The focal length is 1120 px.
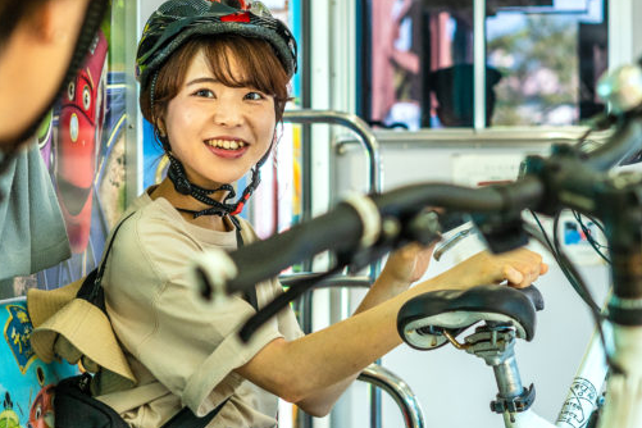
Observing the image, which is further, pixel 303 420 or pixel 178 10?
pixel 303 420

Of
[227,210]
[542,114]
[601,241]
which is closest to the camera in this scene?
[227,210]

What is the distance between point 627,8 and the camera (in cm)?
425

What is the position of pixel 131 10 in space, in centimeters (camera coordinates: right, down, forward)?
(-40, -43, 234)

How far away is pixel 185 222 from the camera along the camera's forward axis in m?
1.88

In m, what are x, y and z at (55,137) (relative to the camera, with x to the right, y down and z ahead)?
(-0.49, -0.14, 2.04)

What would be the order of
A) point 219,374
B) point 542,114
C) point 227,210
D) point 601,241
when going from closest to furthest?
point 219,374, point 227,210, point 601,241, point 542,114

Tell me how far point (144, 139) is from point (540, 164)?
5.62 ft

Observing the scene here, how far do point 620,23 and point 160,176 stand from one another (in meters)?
2.29

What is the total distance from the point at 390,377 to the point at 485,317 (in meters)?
0.66

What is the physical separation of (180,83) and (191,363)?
508 millimetres

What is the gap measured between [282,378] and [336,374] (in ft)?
0.27

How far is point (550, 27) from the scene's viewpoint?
14.2 feet

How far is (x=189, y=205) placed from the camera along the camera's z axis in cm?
195

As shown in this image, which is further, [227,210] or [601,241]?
[601,241]

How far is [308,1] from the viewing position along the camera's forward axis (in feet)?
14.3

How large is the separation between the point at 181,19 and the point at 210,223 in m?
0.37

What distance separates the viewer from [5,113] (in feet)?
2.62

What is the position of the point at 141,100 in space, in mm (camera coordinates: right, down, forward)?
(-327, -207, 2016)

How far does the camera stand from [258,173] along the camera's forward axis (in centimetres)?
215

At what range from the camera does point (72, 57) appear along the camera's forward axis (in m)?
0.84

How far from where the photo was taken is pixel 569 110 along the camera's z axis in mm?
4321

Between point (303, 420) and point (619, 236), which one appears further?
point (303, 420)
